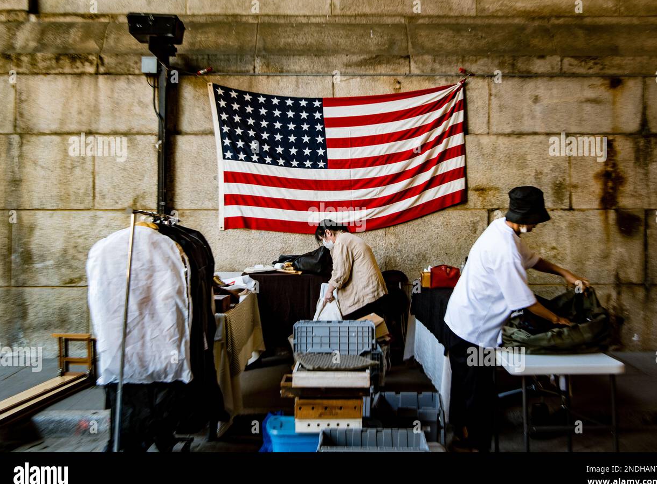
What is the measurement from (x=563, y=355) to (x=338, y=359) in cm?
167

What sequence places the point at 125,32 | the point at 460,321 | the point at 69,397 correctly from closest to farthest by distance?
the point at 460,321 → the point at 69,397 → the point at 125,32

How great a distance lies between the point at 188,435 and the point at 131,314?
152 centimetres

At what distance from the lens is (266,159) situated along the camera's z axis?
5673 millimetres

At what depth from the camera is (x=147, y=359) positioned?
2630 mm

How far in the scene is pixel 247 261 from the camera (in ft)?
19.1

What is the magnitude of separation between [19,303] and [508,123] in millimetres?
7917

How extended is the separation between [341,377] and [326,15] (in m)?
5.81

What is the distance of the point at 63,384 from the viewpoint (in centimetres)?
406

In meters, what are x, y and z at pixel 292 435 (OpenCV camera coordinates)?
(-0.26, 1.38, 2.66)

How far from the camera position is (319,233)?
16.5 ft

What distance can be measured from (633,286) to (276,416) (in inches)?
227

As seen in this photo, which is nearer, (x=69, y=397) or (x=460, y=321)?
(x=460, y=321)

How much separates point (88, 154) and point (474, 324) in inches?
231

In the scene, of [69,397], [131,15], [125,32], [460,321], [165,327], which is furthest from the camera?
[125,32]

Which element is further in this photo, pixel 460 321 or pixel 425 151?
pixel 425 151

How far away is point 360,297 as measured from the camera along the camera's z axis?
15.6ft

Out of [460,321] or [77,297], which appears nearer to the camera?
[460,321]

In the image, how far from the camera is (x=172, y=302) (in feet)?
8.59

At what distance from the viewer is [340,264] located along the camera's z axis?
4.76 metres

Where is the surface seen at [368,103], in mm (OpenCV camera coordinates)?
(620, -2113, 5669)

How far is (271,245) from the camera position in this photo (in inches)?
230

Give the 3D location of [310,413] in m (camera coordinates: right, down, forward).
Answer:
(-0.12, 1.18, 2.57)
